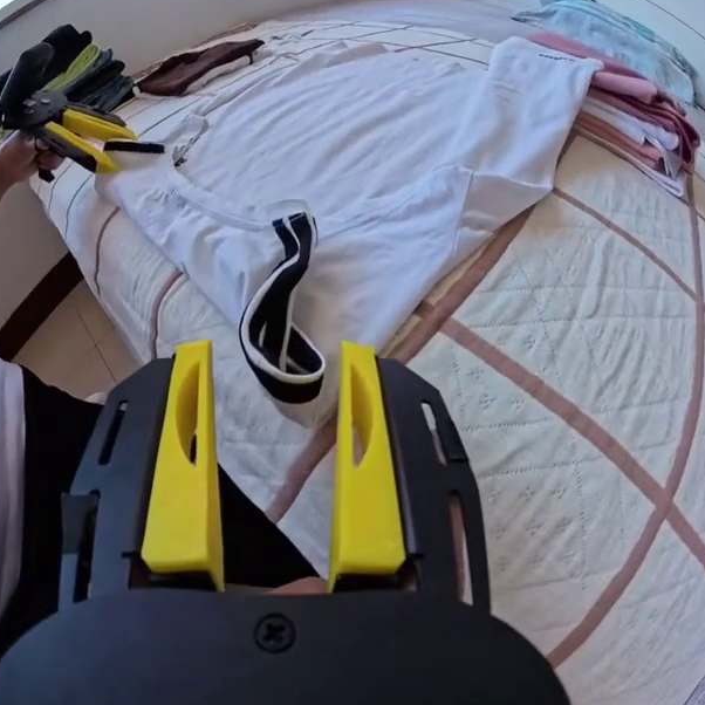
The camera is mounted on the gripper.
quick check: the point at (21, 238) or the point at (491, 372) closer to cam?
The point at (491, 372).
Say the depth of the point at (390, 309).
19.6cm.
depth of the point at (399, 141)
29.9cm.
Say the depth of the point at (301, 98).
37.9cm.
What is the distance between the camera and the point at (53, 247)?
96.5cm.
